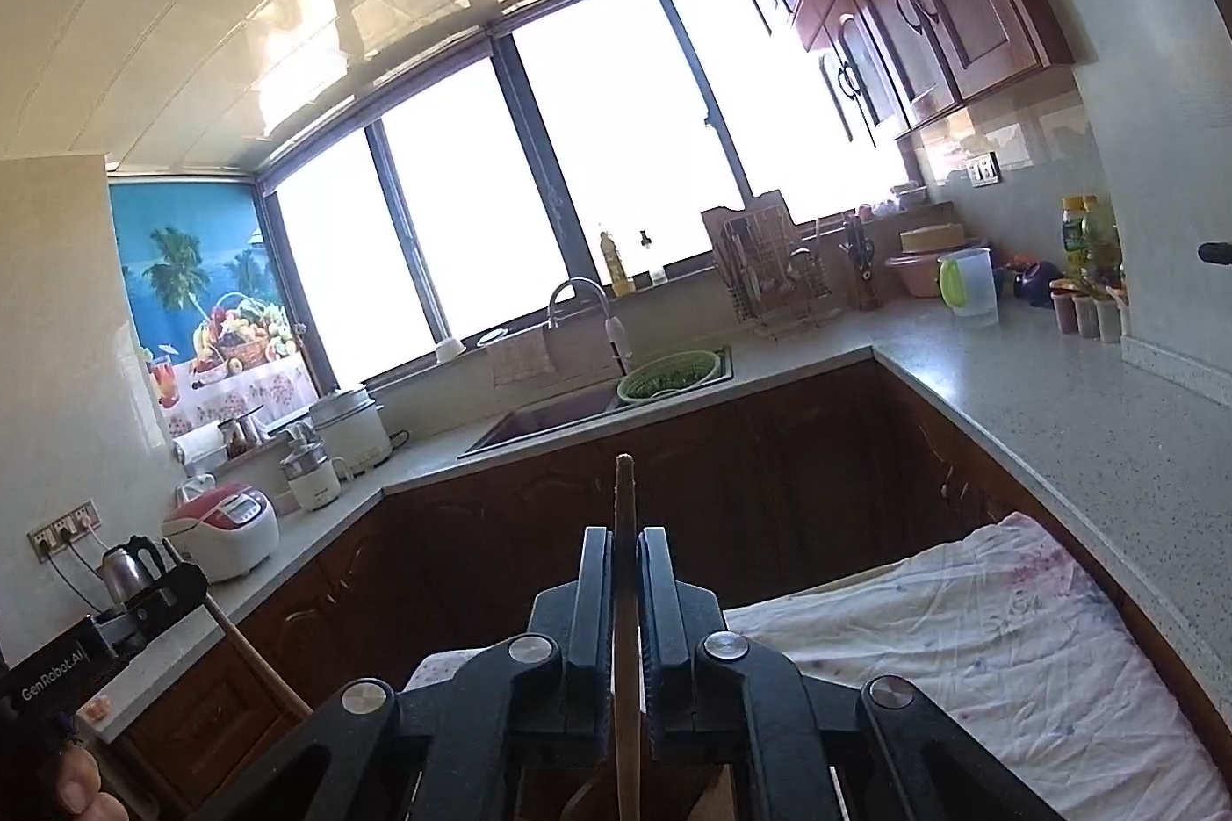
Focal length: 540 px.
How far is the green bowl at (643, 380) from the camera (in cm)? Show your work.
True size ≈ 30.2 cm
Opposite edges: (617, 392), (720, 359)
Apparent size = √((720 - 617)² + (392 - 359)²) = 108 px
Distance = focal length × true size / apparent size = 540 × 30.2 / 108 = 151.0 cm
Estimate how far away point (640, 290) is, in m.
1.761
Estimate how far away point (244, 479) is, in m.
1.538
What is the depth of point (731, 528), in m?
1.352
